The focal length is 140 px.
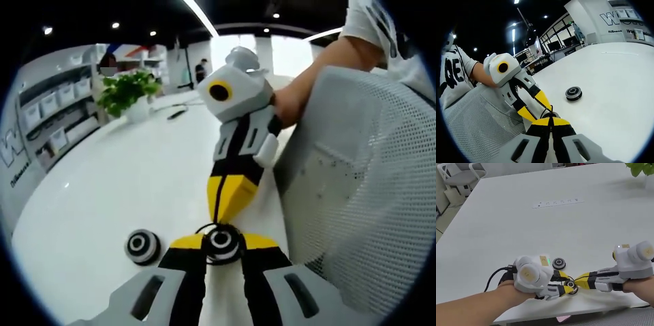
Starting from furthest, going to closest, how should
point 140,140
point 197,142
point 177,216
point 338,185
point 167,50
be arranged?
point 167,50 > point 140,140 > point 197,142 > point 177,216 > point 338,185

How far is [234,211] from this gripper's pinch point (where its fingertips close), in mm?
23

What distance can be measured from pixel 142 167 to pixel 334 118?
0.345 metres

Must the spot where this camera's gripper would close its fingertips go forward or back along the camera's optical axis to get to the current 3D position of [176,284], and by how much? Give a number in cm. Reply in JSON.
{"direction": "back", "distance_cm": 6.9}

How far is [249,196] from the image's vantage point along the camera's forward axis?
0.426 ft

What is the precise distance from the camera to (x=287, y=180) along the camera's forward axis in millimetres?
217

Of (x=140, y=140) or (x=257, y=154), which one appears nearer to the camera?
(x=257, y=154)

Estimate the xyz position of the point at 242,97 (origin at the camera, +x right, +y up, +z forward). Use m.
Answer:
(0.023, 0.075, 0.142)

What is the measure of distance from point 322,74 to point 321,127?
8.0 centimetres

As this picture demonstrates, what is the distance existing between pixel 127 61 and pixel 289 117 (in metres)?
3.290

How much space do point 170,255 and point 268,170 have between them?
0.195 meters

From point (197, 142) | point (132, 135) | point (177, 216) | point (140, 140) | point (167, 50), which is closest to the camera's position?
point (177, 216)

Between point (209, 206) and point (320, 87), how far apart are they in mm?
212

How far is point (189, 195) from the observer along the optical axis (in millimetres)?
200

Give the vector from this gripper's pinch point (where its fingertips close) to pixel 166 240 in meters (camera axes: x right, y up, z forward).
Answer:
(-0.066, -0.027, 0.028)

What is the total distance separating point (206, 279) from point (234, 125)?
17.4cm

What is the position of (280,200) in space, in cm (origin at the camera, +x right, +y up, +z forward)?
(7.7, -4.4, 17.8)

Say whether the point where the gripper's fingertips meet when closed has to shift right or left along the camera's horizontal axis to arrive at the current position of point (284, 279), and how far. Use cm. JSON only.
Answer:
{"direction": "right", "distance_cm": 2.6}

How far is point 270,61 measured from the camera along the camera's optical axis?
11.930ft

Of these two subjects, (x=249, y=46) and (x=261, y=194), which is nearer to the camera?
(x=261, y=194)

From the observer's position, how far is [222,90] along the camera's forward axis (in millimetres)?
142

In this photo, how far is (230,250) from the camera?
112 mm

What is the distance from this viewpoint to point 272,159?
13.3 cm

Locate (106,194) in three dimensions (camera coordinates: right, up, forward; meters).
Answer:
(-0.228, -0.053, 0.217)

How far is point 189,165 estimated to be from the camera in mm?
260

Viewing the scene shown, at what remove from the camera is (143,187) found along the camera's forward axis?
22.4cm
